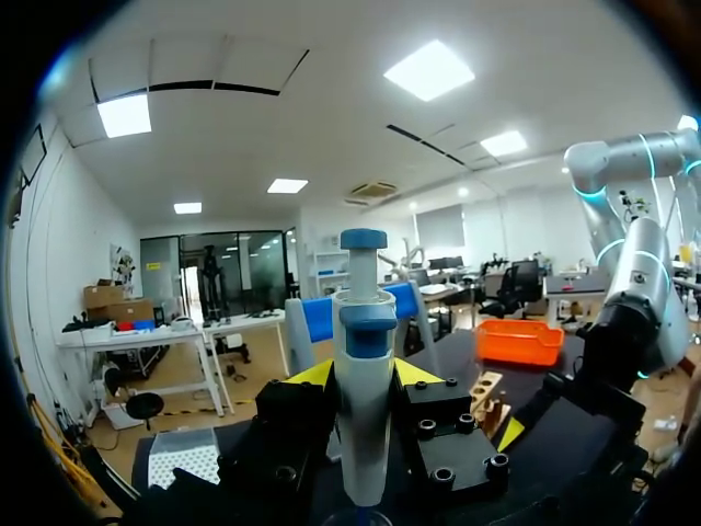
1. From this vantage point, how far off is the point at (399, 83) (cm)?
146.0 centimetres from the camera.
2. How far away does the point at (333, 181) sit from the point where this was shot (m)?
The depth is 3.856 metres.
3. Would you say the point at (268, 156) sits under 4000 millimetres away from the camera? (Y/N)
Y
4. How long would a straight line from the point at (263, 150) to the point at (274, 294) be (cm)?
Best guess: 422.5 centimetres.
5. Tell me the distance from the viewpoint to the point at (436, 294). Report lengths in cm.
228.0 centimetres.
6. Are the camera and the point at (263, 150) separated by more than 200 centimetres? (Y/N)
Y
